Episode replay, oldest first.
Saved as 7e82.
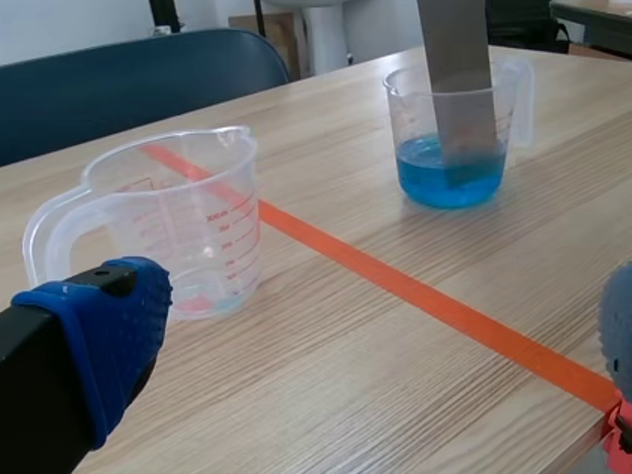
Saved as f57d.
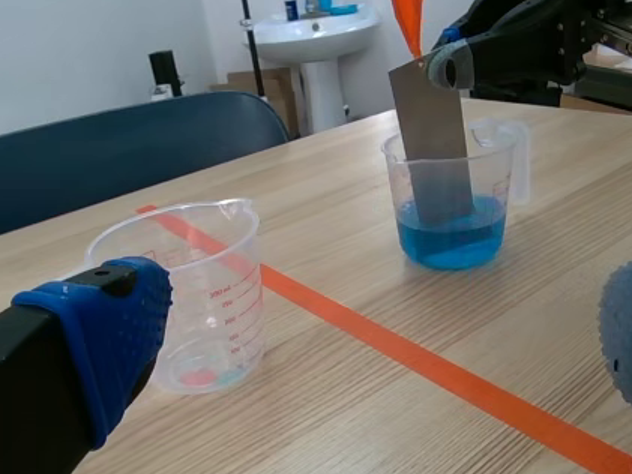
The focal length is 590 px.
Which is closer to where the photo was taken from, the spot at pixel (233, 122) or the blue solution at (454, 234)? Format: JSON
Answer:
{"result": "blue solution at (454, 234)"}
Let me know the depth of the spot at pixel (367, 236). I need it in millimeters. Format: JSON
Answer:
{"result_mm": 503}
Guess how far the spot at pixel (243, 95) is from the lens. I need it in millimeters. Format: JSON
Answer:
{"result_mm": 828}
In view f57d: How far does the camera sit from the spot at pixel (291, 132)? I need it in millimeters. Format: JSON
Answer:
{"result_mm": 2705}
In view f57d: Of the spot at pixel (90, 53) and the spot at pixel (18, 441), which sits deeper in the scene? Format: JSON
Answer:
{"result": "spot at pixel (90, 53)"}
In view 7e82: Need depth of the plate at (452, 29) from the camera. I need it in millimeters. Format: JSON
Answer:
{"result_mm": 372}
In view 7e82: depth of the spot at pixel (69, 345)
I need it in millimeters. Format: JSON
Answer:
{"result_mm": 90}
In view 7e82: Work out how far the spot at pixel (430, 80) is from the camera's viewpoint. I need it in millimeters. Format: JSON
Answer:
{"result_mm": 429}
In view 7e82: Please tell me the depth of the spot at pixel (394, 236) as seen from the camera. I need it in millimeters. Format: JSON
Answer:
{"result_mm": 404}
